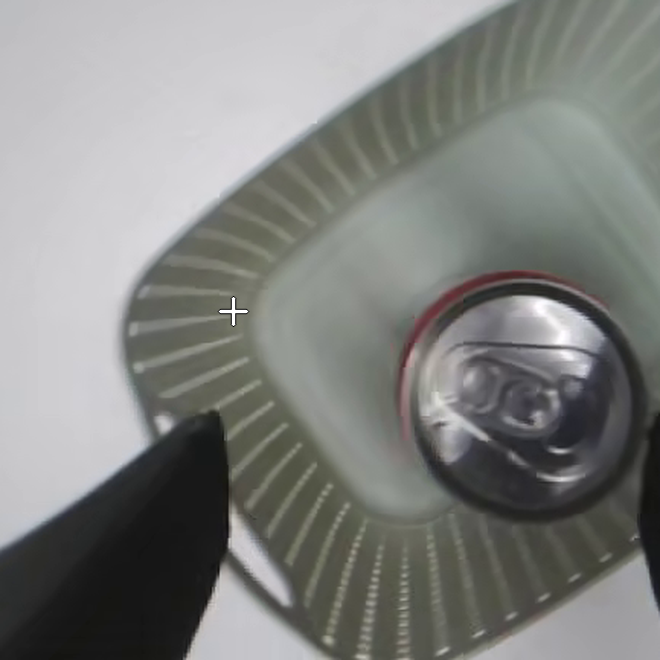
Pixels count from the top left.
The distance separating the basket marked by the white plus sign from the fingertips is 0.187m.
